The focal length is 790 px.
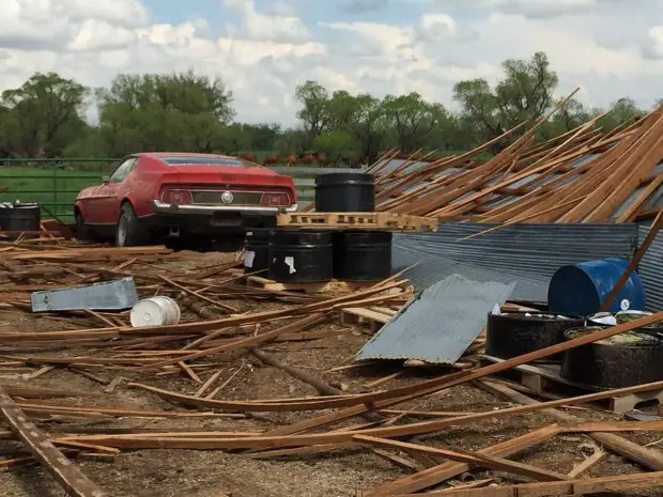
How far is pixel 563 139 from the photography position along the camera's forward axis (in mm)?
13289

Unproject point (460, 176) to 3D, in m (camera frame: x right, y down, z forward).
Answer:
(1.88, -1.05, 11.59)

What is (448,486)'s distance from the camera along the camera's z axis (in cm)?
356

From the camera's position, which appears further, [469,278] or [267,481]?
[469,278]

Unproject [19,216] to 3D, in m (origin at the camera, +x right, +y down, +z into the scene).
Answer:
(-5.89, -0.61, 15.01)

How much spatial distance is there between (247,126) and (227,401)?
74.4 meters

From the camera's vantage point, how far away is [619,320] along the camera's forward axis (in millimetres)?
5781

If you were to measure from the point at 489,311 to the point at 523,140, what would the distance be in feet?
21.2

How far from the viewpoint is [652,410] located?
4836 millimetres

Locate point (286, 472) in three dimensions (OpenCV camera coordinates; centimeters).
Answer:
(-22, 109, 384)

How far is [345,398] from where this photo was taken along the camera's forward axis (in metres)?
4.65

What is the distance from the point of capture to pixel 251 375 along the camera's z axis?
19.7ft

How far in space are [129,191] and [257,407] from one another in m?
8.11

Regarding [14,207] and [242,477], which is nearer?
[242,477]

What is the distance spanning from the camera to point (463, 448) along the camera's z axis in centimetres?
417

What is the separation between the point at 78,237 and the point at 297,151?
57.8 metres

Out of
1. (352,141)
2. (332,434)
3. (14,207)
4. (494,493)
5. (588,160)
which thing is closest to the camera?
(494,493)

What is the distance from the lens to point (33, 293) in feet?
27.0

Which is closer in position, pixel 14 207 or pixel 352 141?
pixel 14 207

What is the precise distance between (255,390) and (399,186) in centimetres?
788

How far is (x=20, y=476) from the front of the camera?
148 inches

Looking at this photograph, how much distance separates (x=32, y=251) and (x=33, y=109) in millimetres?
71957

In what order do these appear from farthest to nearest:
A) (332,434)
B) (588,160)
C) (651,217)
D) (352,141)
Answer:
(352,141) > (588,160) > (651,217) > (332,434)
